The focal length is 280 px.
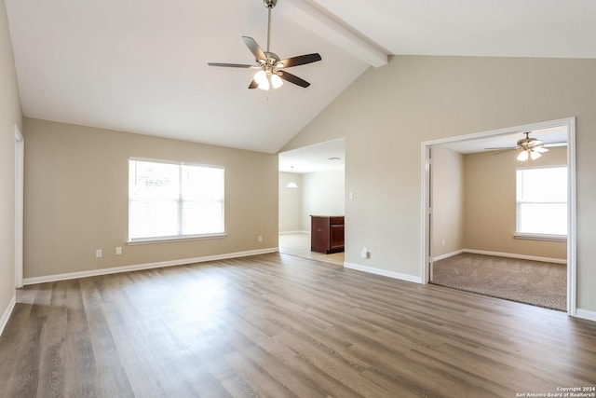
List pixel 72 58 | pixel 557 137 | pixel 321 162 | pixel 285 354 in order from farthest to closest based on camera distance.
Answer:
pixel 321 162
pixel 557 137
pixel 72 58
pixel 285 354

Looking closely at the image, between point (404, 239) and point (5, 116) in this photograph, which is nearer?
point (5, 116)

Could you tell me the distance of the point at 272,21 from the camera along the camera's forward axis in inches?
140

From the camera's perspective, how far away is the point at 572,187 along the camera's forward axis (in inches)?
119

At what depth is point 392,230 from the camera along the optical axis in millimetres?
4652

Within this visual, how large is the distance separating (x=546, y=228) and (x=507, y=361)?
562 cm

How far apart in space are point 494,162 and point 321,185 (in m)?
5.75

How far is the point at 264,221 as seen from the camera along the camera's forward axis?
7066 millimetres

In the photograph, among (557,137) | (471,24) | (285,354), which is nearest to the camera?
(285,354)

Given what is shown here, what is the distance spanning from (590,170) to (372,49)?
120 inches

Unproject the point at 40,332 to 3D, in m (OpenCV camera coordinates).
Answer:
(-2.47, 1.28, 2.67)

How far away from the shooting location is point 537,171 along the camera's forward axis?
633 cm

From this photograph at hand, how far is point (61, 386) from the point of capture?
1880 millimetres

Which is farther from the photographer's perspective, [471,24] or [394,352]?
[471,24]

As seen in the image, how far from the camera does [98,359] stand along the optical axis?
7.22 feet

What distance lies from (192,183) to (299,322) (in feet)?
13.5

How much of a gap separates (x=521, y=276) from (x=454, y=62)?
3719 mm

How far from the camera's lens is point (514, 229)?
6.57 m

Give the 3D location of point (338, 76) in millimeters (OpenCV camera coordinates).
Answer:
(729, -2196, 5012)

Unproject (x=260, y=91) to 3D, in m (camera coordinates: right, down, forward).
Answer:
(-0.65, -1.85, 4.81)

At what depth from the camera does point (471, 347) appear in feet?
7.81

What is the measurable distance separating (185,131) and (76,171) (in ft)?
6.21

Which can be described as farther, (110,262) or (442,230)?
(442,230)
